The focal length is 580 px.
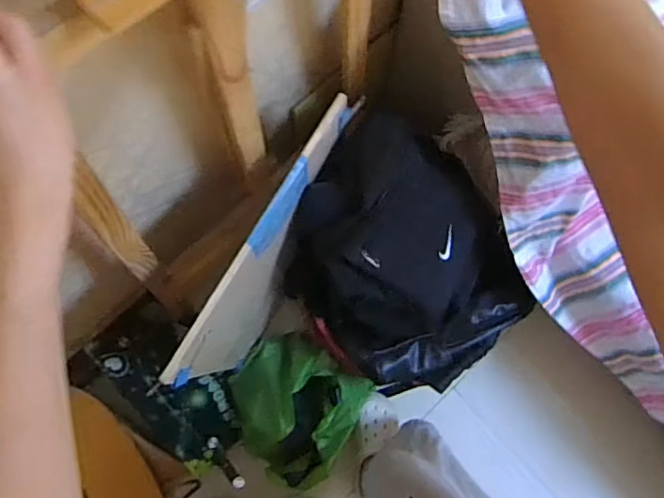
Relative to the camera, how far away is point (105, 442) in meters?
1.216

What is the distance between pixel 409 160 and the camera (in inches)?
35.74

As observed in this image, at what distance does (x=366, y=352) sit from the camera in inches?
42.51

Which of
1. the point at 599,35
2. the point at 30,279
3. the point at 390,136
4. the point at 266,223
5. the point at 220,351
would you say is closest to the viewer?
the point at 599,35

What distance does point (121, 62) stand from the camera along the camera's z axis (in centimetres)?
57.8

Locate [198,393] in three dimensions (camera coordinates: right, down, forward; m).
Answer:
(-0.281, 0.314, 1.307)

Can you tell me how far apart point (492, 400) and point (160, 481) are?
0.759m

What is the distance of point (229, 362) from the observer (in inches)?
47.40

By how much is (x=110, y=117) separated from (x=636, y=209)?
53.4 cm

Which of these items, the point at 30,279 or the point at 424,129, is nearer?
the point at 30,279

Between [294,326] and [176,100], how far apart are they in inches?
26.79

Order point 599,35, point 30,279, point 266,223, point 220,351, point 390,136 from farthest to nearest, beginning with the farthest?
point 220,351
point 390,136
point 266,223
point 30,279
point 599,35

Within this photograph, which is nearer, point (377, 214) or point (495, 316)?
point (377, 214)

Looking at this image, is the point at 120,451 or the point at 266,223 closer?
the point at 266,223

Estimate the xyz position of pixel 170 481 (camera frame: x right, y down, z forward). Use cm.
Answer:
(-32.4, 48.1, 124.7)

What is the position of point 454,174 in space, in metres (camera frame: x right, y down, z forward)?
(0.237, -0.140, 1.089)

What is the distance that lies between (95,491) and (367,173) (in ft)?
2.728

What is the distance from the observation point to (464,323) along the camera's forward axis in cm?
110.8

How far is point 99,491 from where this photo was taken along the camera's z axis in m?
1.196

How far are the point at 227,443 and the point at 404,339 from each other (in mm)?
492

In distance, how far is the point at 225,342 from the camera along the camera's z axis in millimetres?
1145

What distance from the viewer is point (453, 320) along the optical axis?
3.592ft

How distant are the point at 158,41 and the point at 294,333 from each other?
78.6 centimetres
